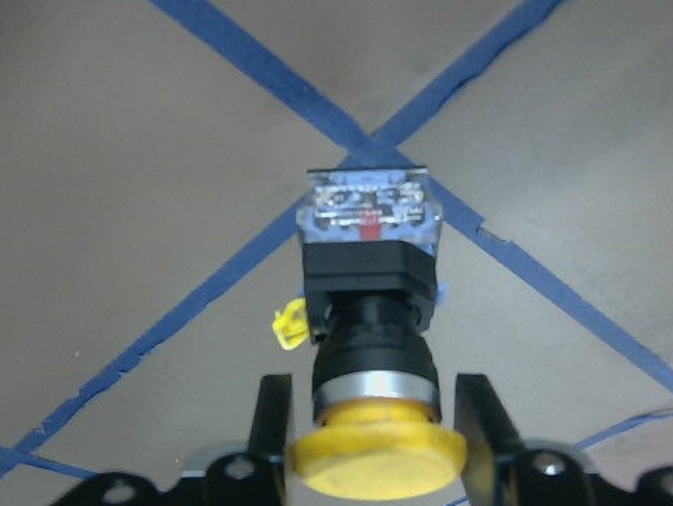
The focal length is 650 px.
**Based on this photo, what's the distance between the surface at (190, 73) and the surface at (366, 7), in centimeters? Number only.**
5.1

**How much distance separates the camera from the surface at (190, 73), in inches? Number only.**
7.0

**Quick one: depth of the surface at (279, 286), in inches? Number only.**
9.4

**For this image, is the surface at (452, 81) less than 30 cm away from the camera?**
yes

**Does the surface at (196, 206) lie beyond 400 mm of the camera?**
no

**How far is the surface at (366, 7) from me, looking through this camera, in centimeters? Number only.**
16.9

